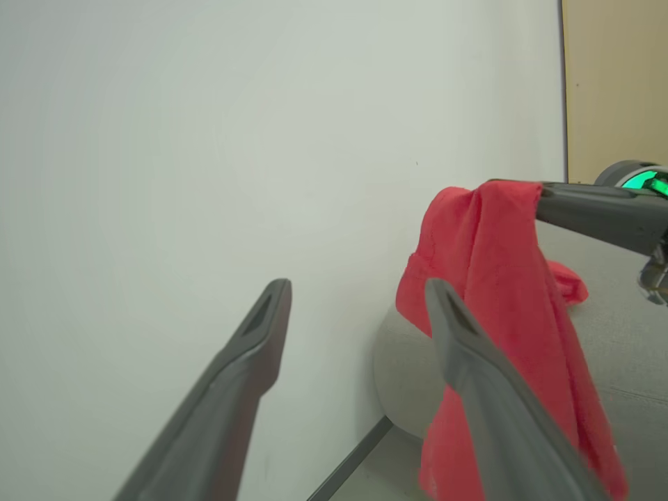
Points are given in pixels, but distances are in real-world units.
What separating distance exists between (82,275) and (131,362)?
4.83 inches

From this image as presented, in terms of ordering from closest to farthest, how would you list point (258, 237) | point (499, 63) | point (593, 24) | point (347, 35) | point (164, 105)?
1. point (164, 105)
2. point (258, 237)
3. point (347, 35)
4. point (499, 63)
5. point (593, 24)

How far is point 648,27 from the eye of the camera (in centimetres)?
122.8

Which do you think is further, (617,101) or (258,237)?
(617,101)

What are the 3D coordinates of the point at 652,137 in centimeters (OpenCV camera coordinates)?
(142.4, -50.7, 134.3)

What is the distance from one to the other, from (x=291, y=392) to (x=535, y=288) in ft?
1.760

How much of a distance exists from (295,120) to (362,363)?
19.43 inches

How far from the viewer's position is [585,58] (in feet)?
4.493

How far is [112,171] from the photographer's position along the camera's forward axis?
41.6 centimetres

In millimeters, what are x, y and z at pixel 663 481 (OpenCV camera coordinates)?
(381, 271, 345)

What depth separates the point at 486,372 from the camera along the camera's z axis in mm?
73

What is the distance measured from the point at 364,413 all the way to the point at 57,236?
0.623 m

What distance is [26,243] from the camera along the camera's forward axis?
37.1 centimetres

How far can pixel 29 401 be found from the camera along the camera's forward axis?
14.97 inches

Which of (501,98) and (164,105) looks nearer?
(164,105)

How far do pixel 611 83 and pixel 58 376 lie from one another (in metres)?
2.034

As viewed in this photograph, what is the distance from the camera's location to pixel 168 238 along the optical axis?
462mm

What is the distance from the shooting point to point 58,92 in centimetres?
37.5

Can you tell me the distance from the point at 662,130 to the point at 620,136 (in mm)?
162

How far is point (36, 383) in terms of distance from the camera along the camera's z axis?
0.383m

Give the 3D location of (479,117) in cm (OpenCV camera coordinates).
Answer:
(44.1, -40.4, 98.0)

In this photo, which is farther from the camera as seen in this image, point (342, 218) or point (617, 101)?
point (617, 101)

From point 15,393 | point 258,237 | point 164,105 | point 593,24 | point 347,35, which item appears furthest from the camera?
point 593,24
